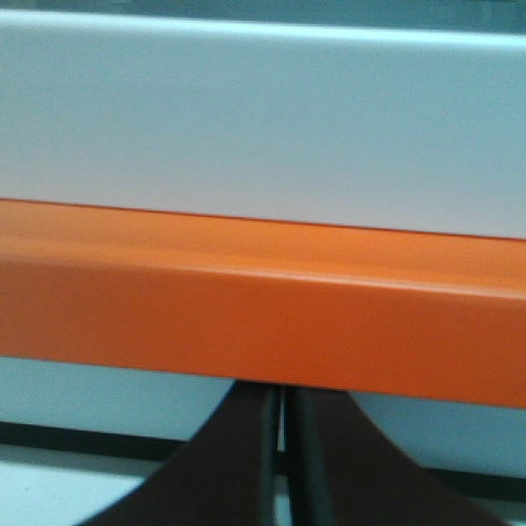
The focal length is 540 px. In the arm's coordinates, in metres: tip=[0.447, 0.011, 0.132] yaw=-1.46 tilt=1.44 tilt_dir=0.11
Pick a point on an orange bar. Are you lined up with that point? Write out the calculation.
Orange bar: pixel (499, 322)
Going straight down, the gripper lands at: (286, 383)
Offset right in the picture ~ 0.033 m
Offset up in the picture ~ -0.021 m (measured parallel to the ground, though from here the point appears above the landing spot)
Picture right, in the arm's axes = (cos(yaw), sin(yaw)) = (cos(-1.46), sin(-1.46)) = (0.111, -0.994)
Picture up, in the arm's axes = (-sin(yaw), cos(yaw)) = (0.994, 0.111)
Move = offset right * picture right + offset up * picture up = 0.033 * (0.111, -0.994) + (-0.021) * (0.994, 0.111) = (-0.017, -0.035) m
Target = tip + move = (0.447, 0.011) + (-0.017, -0.035) = (0.430, -0.024) m
Distance to move = sqrt((-0.017)**2 + (-0.035)**2) = 0.039 m
Lined up (within 0.02 m)? 0.039 >= 0.02, so no
